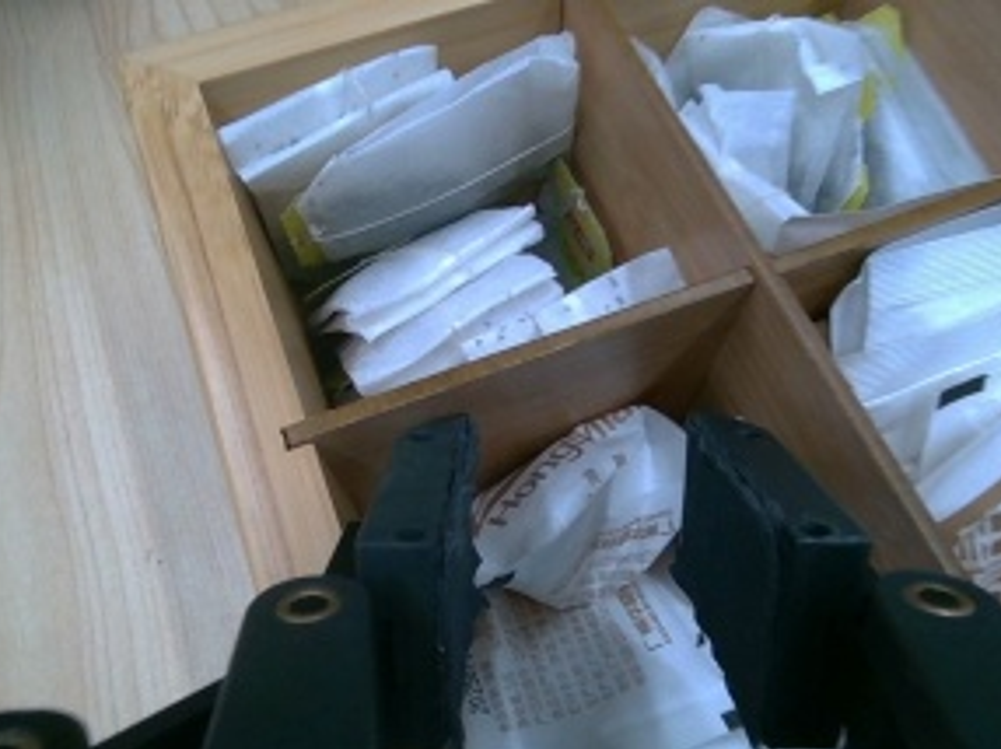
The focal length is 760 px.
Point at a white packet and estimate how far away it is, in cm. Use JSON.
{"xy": [575, 516], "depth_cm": 12.4}
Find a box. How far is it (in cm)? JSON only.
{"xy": [722, 348], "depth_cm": 12.7}
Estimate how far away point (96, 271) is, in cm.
20.0
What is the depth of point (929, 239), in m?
0.118
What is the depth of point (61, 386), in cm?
18.7
